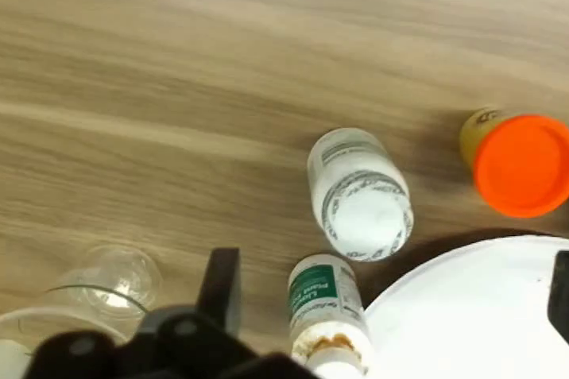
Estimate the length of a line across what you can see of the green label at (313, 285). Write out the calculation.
Physical span ≈ 2.8 cm
Endpoints: (289, 296), (334, 277)
Apparent span = √((334 - 289)² + (296 - 277)²) = 49 px
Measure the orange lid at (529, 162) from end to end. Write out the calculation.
Physical span ≈ 5.0 cm
Endpoints: (489, 204), (566, 126)
Apparent span = √((566 - 489)² + (204 - 126)²) = 110 px
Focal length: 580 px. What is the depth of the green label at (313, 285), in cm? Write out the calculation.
Distance from the camera = focal length × physical span / apparent span = 580 × 2.8 / 49 = 33.1 cm
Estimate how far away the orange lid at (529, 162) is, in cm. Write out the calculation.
Distance from the camera = focal length × physical span / apparent span = 580 × 5.0 / 110 = 26.4 cm
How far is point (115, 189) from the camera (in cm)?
34.1
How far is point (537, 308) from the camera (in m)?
0.37
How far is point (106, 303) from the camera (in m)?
0.27
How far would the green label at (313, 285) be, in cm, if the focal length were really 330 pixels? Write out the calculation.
Distance from the camera = focal length × physical span / apparent span = 330 × 2.8 / 49 = 18.9 cm
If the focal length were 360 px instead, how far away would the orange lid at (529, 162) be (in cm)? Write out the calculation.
Distance from the camera = focal length × physical span / apparent span = 360 × 5.0 / 110 = 16.4 cm
